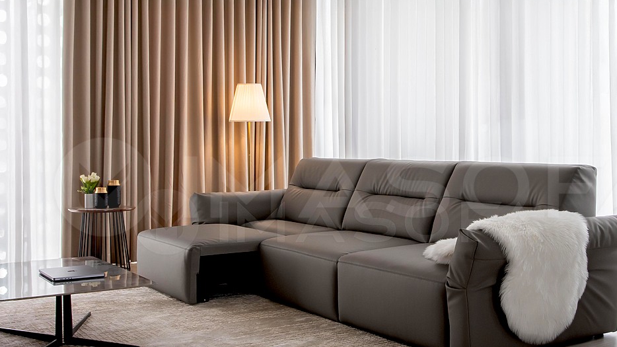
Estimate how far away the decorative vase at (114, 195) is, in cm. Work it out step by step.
Edge pixels: (113, 179), (114, 208)
Actual size: about 24.1 cm
Apparent size = sqrt((114 - 113)^2 + (208 - 179)^2) = 29 px
Focal length: about 750 px
Distance = focal length * actual size / apparent size = 750 * 24.1 / 29 = 623.3 cm
